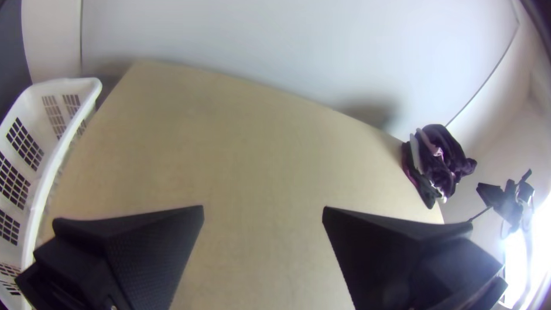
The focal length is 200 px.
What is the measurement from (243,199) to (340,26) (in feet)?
1.95

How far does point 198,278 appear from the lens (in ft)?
0.78

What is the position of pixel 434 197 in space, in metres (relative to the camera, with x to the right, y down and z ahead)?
(0.671, 0.168, 0.638)

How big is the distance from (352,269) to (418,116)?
1115mm

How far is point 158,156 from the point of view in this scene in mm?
323

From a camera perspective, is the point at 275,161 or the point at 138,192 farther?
the point at 275,161

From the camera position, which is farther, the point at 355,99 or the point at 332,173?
the point at 355,99

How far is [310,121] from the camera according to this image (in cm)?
57.8

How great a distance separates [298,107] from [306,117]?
0.04 metres

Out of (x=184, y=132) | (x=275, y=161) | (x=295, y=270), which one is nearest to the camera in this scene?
(x=295, y=270)

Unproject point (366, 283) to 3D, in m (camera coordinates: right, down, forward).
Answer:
(0.038, 0.051, 0.063)

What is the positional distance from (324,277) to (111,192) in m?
0.40

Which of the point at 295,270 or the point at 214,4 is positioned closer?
the point at 295,270

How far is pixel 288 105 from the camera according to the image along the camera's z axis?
1.911ft

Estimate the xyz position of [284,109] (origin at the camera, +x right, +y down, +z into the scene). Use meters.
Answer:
(0.025, -0.128, 0.559)

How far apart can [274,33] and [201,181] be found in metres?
0.50

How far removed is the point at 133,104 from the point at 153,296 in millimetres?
446

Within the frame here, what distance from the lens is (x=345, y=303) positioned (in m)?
0.29

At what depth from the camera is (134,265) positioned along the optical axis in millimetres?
44

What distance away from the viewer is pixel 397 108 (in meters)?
0.83

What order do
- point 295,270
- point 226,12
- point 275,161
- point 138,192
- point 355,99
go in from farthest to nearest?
point 355,99 > point 226,12 > point 275,161 > point 295,270 > point 138,192

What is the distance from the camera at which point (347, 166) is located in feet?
1.72

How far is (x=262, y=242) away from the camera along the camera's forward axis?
0.31 meters
